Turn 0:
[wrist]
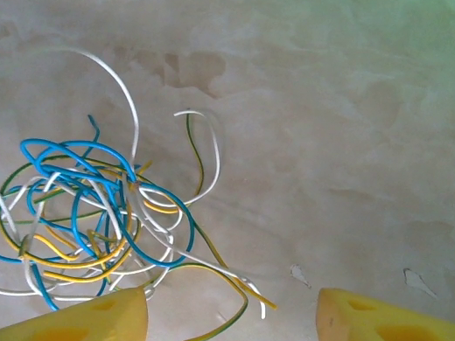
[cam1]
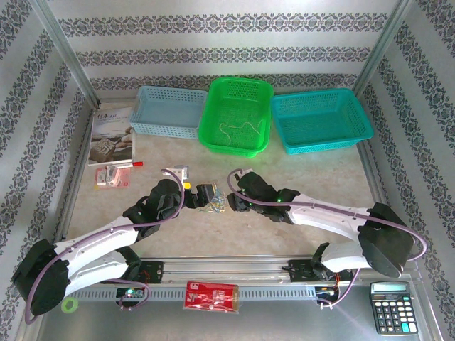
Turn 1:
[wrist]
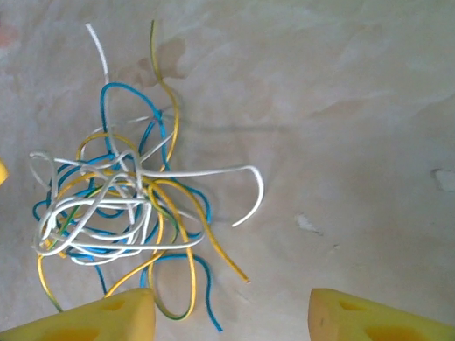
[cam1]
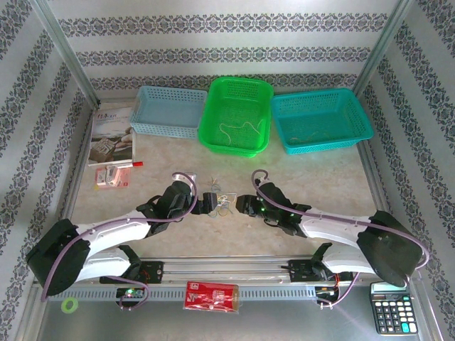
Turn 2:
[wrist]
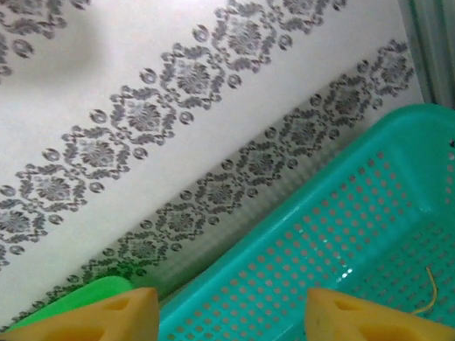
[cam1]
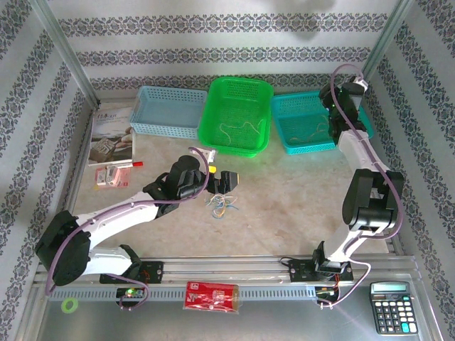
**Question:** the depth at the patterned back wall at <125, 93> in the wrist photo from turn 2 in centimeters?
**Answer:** Approx. 31.3 centimetres

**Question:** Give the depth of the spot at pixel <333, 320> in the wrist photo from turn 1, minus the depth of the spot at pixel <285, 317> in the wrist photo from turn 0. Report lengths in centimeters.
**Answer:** -8.8 centimetres

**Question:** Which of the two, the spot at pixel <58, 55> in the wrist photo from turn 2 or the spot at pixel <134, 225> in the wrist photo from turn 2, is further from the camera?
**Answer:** The spot at pixel <134, 225> in the wrist photo from turn 2

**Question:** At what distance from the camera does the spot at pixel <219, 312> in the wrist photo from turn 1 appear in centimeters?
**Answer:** Approx. 15.3 centimetres

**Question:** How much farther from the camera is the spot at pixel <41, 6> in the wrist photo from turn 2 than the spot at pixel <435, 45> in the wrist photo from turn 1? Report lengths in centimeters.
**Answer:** 14.1 centimetres

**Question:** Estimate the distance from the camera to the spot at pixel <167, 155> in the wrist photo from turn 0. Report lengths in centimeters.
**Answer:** Approx. 19.5 centimetres

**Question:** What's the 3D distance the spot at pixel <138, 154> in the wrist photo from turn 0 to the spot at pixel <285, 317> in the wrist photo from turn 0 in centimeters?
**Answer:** Approx. 11.7 centimetres

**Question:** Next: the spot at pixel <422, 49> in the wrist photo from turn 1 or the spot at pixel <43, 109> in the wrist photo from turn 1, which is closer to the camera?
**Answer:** The spot at pixel <422, 49> in the wrist photo from turn 1

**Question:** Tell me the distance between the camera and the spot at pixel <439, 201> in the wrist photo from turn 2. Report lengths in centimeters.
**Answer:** Approx. 31.7 centimetres

